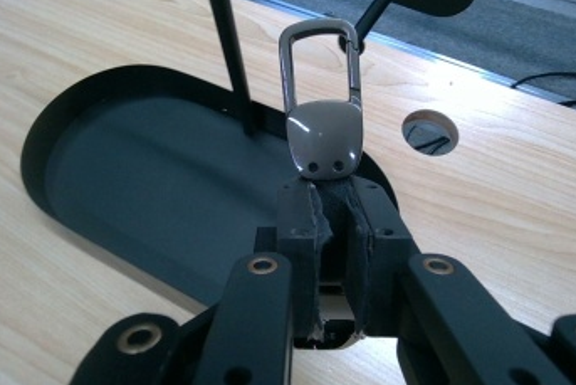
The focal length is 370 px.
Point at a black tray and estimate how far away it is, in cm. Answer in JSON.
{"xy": [146, 172], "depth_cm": 30.0}
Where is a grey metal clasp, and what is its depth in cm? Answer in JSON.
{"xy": [324, 128], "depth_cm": 10.8}
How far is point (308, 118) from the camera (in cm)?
10.7
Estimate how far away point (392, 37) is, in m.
1.327
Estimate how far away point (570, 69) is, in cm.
125.1
